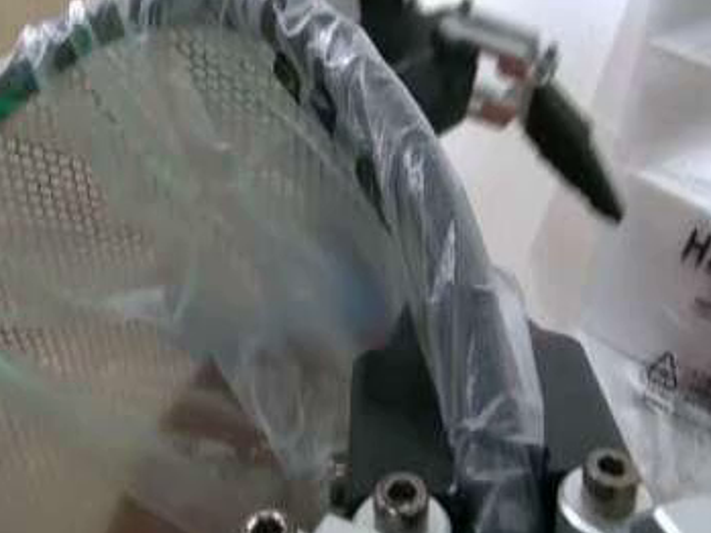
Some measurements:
(1) Give me the depth of the spot at pixel 579,436. No need to be exact.
Solution: Approx. 10cm.
(2) The spot at pixel 324,143 closer than the spot at pixel 135,387?
Solution: Yes.
(3) How far is the spot at pixel 324,143 to the spot at pixel 608,96? No need to be exact.
Solution: Approx. 35cm.
(4) what's the real distance the spot at pixel 182,291 to the spot at pixel 135,387
No need to be exact.
Solution: Approx. 3cm.
(5) dist the spot at pixel 7,206 to the spot at pixel 235,234? No need to be exact.
Solution: Approx. 7cm.
